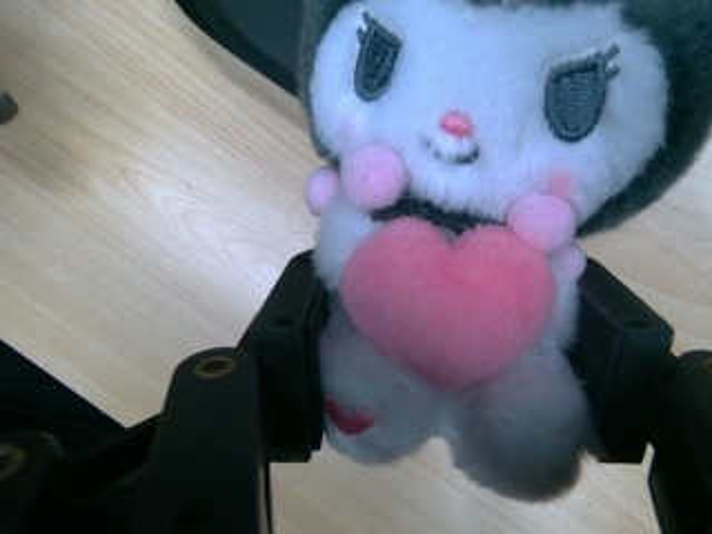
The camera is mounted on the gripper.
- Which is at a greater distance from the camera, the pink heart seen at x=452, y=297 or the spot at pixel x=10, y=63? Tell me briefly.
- That's the spot at pixel x=10, y=63.
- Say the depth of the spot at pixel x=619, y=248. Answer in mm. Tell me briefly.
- The camera is 246mm from the spot at pixel x=619, y=248.
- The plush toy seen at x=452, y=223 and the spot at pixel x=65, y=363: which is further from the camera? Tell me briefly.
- The farther one is the spot at pixel x=65, y=363.
